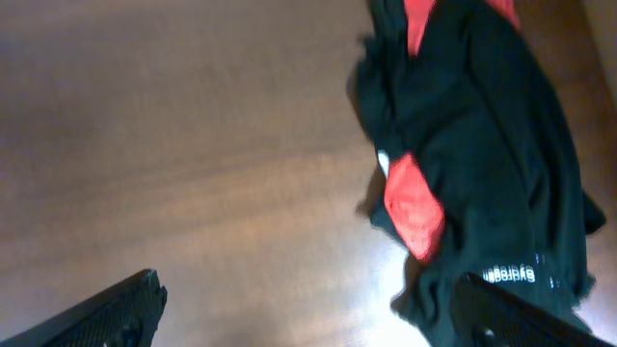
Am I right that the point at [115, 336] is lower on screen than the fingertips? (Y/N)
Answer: Y.
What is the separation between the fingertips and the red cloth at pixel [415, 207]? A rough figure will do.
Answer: 0.36 m away.
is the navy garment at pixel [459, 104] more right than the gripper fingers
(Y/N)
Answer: Y
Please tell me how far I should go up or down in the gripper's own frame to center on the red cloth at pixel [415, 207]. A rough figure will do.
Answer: It's 0.15 m down.
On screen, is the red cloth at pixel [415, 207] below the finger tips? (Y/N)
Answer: N.
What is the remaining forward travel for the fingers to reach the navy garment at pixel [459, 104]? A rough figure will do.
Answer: Looks like 0.35 m.
